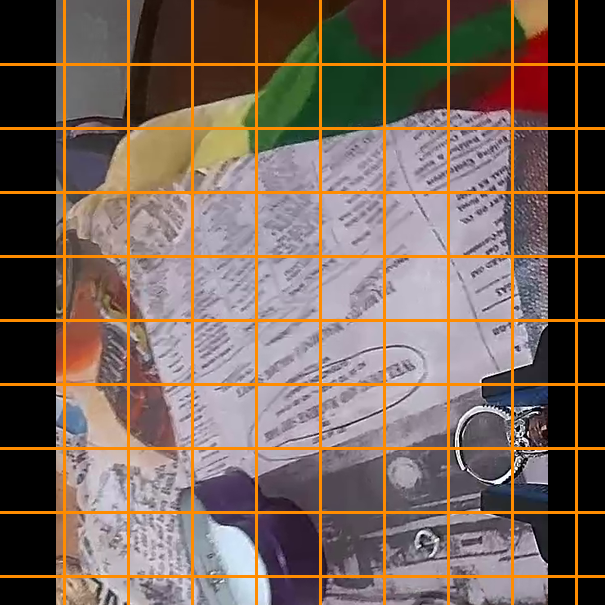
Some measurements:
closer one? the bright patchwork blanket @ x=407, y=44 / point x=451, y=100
point x=451, y=100
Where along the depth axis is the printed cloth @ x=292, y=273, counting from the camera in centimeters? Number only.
24.2
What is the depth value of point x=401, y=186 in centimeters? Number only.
18.8
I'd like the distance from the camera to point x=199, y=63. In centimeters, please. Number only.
152.1
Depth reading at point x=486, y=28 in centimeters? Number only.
17.6
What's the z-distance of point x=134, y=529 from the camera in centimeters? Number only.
35.8
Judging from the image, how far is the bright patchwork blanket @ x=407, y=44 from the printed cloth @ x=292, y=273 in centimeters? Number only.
12.2
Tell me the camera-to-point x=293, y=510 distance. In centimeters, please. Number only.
23.6
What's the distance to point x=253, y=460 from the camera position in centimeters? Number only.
27.1
